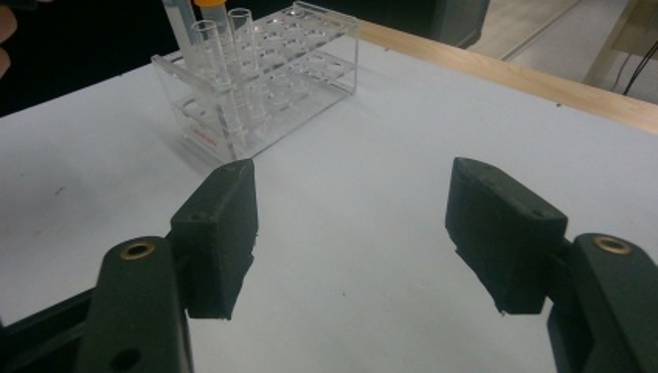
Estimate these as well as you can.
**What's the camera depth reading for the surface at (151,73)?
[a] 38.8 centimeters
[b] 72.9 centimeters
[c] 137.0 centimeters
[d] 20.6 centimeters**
a

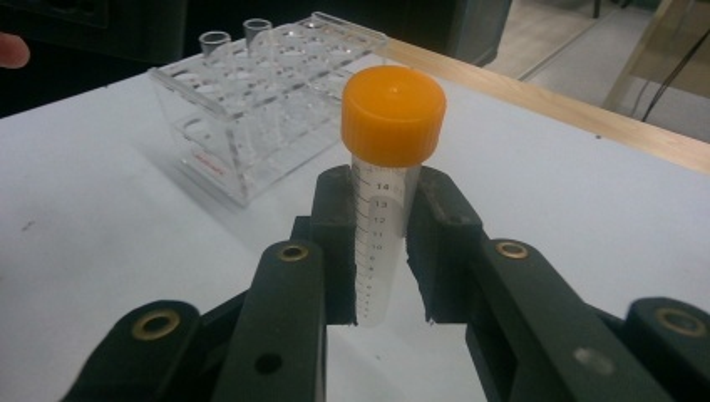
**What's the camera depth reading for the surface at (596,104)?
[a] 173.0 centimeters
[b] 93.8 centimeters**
a

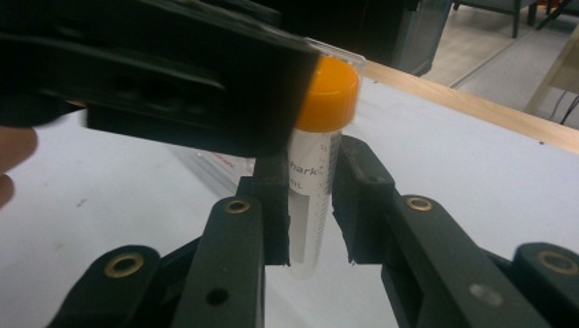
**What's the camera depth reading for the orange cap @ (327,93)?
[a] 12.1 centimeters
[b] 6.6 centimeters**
b

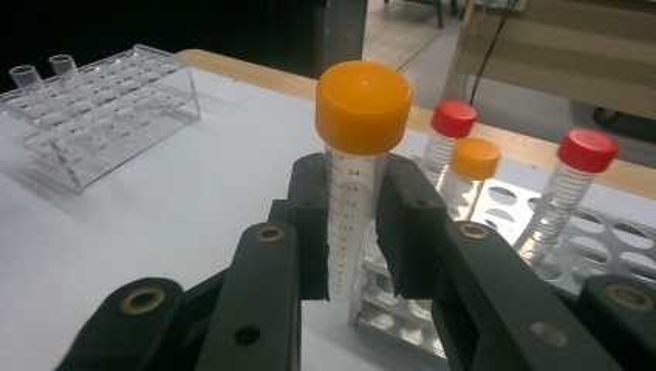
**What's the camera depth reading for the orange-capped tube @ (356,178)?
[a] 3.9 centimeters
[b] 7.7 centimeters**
b

